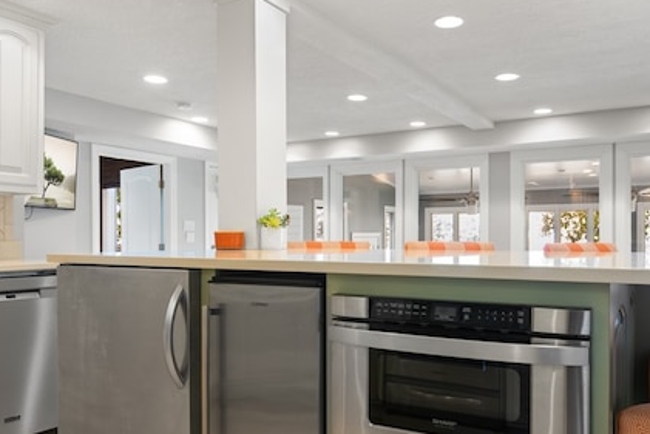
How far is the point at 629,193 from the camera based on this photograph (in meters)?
5.58

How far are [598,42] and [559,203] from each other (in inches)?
113

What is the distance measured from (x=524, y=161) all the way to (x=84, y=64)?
438 centimetres

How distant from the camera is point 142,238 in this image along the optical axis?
648 cm

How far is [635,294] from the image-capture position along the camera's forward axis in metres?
1.36

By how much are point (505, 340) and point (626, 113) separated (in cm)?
493

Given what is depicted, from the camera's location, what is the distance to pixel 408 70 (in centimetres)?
406

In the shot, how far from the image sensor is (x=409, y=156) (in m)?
6.82

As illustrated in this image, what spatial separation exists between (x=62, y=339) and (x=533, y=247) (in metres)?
5.39

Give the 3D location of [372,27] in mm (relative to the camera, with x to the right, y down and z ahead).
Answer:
(287, -1096, 3351)

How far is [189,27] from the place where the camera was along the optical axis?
341 cm

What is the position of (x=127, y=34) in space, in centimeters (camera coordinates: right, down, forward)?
(-116, -107, 356)

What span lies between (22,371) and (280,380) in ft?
6.49

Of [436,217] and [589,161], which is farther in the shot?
[436,217]

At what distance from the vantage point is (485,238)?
6.44 metres

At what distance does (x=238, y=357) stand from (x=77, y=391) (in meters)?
0.69

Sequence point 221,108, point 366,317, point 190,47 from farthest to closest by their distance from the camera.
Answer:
point 190,47 > point 221,108 > point 366,317

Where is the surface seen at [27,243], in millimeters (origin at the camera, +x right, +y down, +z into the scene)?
(-2475, 235, 4983)

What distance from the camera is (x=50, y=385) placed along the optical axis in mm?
2948

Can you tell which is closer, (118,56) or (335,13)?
(335,13)

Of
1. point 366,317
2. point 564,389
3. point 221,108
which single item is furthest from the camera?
point 221,108

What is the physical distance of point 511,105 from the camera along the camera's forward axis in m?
5.19

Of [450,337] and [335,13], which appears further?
[335,13]
